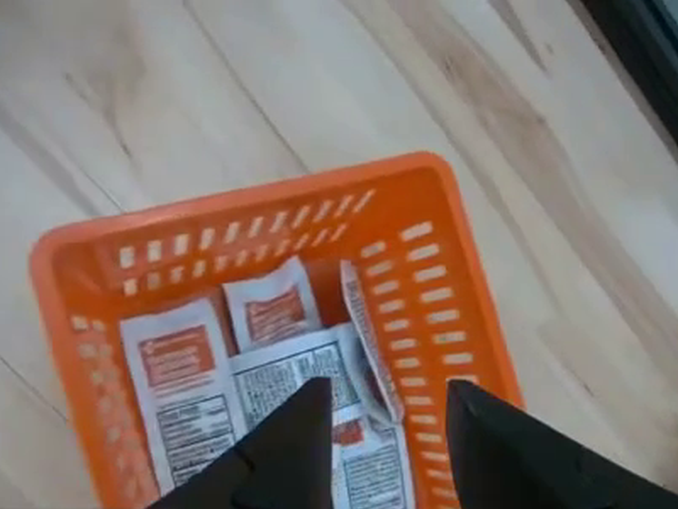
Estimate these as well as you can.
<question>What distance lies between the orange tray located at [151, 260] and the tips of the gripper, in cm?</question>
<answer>~7 centimetres.</answer>
